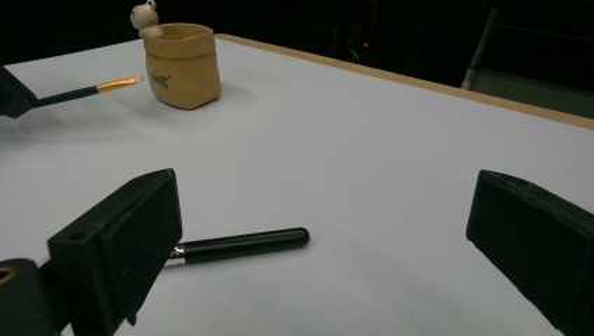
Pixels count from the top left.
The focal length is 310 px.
[INFO] the tan bag-shaped cup grip opening: 7.7 cm
